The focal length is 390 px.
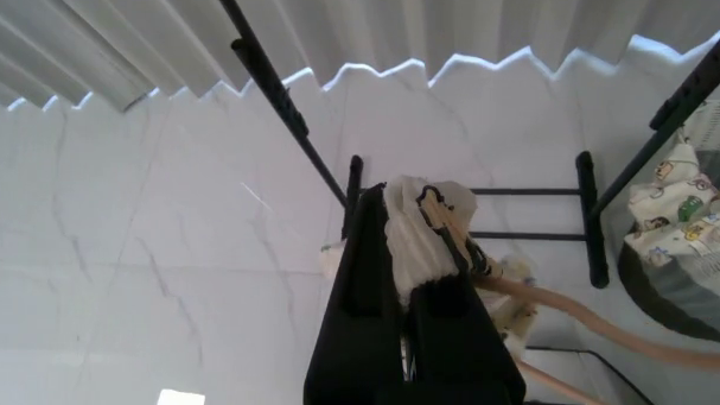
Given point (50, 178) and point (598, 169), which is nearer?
point (598, 169)

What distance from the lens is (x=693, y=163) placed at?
66.7cm

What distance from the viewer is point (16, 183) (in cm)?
162.8

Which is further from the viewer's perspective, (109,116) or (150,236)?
(109,116)

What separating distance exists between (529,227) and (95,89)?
1.75m

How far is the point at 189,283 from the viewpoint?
1277mm

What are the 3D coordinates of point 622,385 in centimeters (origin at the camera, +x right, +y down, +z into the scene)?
(64.4, 45.0, 93.2)

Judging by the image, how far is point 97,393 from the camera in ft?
3.86

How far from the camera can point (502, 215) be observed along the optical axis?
45.90 inches

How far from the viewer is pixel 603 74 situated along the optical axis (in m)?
1.28

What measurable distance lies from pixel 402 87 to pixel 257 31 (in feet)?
1.79

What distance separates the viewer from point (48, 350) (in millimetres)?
1270

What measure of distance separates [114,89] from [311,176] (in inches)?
38.67

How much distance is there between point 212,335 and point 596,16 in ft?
5.00

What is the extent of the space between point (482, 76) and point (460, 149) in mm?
299

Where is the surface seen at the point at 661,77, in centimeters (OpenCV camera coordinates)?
(96.5, -39.9, 122.9)

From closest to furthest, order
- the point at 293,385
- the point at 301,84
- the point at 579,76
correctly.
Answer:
the point at 293,385, the point at 579,76, the point at 301,84

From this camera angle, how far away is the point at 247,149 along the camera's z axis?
146.0 centimetres

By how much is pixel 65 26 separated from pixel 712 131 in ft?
6.26

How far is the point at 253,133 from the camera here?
1483 mm

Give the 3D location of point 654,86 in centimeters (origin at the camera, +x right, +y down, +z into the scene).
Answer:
(93.9, -37.1, 122.4)

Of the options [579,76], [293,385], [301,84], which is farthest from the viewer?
[301,84]

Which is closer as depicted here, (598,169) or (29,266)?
(598,169)
